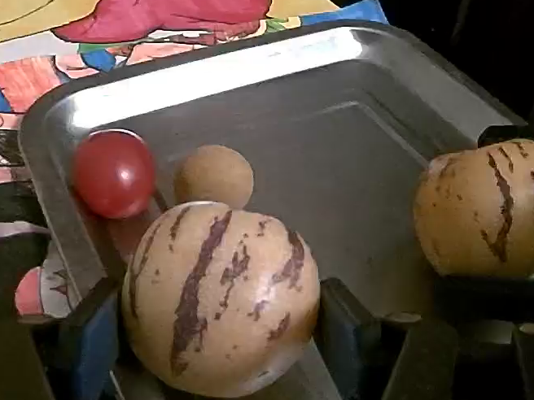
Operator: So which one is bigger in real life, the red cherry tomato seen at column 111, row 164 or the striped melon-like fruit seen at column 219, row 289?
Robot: striped melon-like fruit
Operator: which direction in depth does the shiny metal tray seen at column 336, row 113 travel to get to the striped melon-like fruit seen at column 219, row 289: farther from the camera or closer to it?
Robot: closer
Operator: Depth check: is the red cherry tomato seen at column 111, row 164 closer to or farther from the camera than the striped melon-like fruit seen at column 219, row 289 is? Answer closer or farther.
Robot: farther
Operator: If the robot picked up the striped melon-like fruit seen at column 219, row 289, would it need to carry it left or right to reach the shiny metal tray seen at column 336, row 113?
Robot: right
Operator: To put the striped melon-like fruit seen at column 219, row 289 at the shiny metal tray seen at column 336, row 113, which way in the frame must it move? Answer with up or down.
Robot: up
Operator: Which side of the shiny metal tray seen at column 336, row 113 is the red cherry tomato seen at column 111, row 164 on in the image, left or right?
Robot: left
